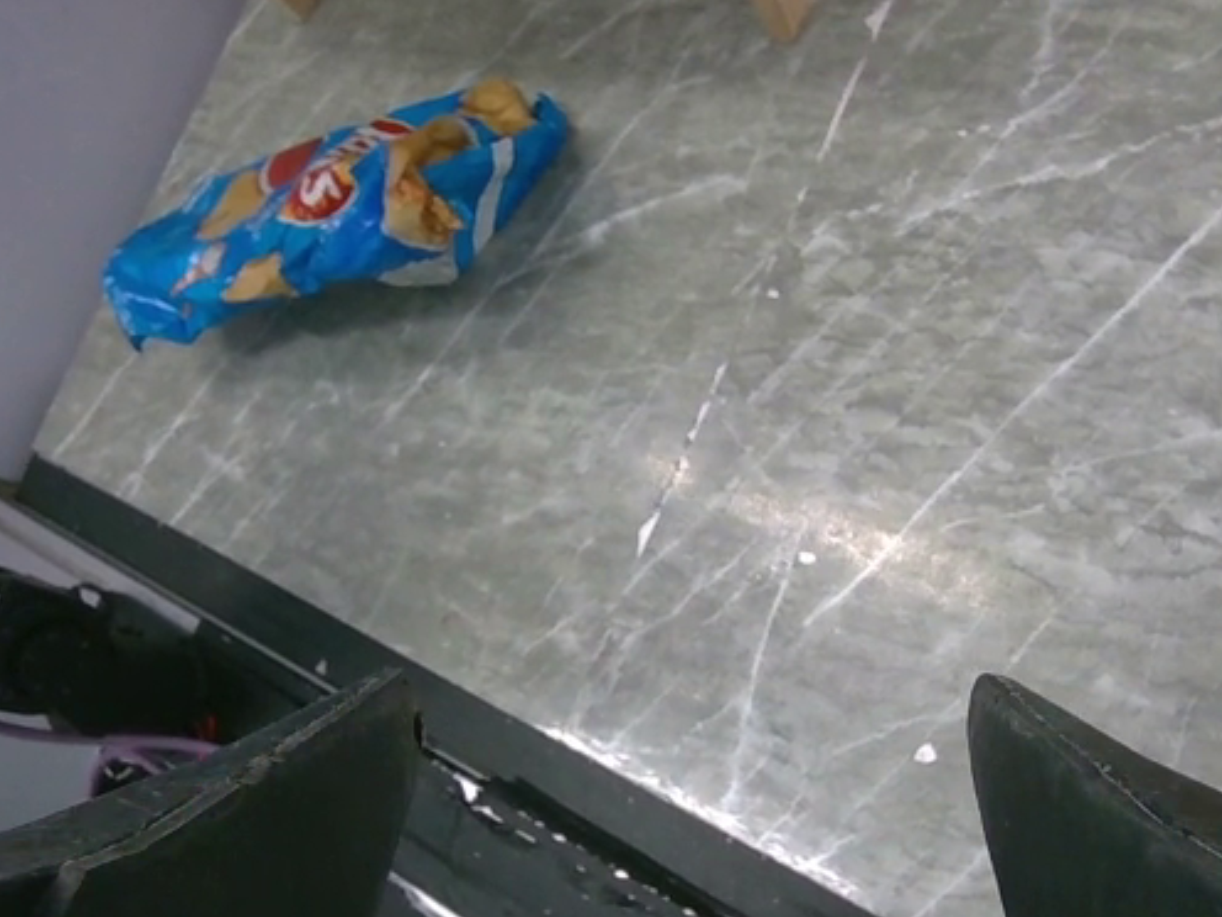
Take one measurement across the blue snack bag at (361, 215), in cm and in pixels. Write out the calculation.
Physical size ≈ 29.4 cm
Opposite edges: (108, 300), (559, 150)
Apparent size = √((559 - 108)² + (300 - 150)²) = 475 px
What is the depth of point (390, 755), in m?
0.139
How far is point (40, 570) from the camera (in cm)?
66.3
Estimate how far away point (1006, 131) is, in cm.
47.2
